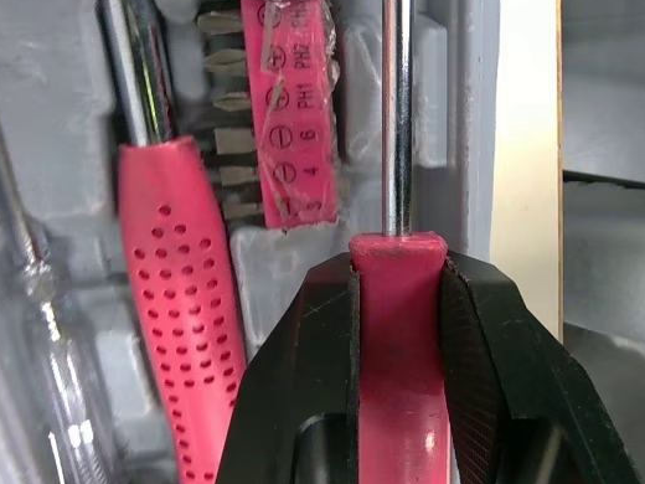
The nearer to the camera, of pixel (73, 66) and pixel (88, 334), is pixel (73, 66).
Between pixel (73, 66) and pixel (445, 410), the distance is 0.096 m.
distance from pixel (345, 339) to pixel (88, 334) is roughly 0.077 m
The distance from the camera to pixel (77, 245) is 0.111 m.
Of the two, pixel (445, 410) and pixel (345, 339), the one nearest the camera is pixel (345, 339).
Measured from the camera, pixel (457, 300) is 0.077 m away.
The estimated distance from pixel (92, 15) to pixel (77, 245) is 0.048 m.
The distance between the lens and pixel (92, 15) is 0.093 m.
